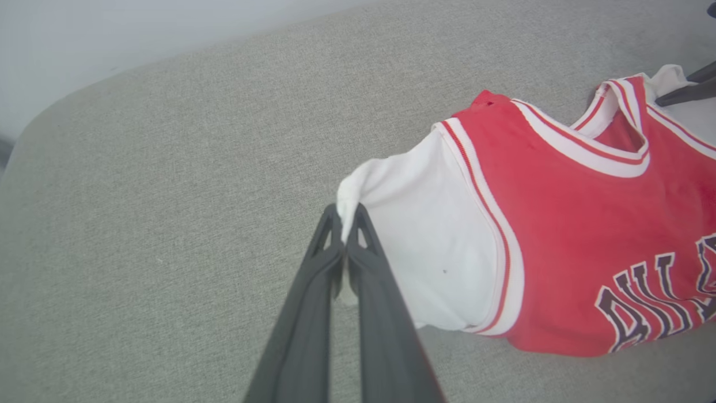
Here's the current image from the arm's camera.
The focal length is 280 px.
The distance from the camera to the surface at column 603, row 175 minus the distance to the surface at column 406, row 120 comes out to -6.0 centimeters.
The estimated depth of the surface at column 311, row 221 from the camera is 23.1 centimeters.
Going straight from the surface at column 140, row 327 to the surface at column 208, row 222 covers 9.1 centimeters.
